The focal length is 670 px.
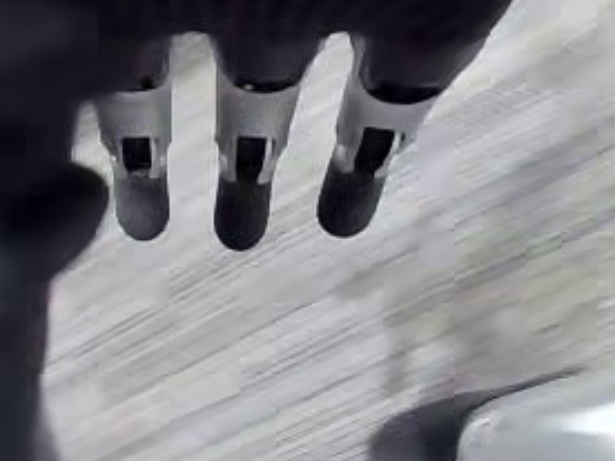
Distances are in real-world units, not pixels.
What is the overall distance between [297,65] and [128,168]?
0.051 m

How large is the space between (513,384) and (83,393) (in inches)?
16.25

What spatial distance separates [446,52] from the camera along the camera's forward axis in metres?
0.129

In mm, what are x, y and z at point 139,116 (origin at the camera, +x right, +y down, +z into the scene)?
(-37, -25, 153)

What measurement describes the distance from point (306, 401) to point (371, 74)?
1.702ft

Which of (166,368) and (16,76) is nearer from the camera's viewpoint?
(16,76)

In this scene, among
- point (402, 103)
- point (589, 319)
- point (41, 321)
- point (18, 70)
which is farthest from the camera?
point (589, 319)

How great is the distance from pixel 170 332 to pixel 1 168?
63.6 cm

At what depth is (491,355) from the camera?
0.614m

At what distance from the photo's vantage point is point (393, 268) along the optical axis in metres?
0.653

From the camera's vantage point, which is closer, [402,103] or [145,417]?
[402,103]

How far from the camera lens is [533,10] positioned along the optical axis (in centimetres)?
69.7

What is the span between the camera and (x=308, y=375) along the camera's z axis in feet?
2.092

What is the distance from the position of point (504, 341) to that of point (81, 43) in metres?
0.595

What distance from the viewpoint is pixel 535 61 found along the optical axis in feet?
2.239

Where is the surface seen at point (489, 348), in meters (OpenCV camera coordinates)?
(0.151, 0.103, 0.616)

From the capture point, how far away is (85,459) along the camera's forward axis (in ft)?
2.148

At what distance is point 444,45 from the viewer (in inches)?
4.90

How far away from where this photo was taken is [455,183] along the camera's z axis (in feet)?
2.176

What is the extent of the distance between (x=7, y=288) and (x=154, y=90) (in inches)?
3.63

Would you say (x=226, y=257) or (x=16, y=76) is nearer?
(x=16, y=76)

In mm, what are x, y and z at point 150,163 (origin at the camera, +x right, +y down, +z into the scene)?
(-39, -17, 170)

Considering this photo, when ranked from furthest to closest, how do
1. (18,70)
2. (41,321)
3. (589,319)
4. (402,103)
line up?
(589,319) > (402,103) > (41,321) > (18,70)
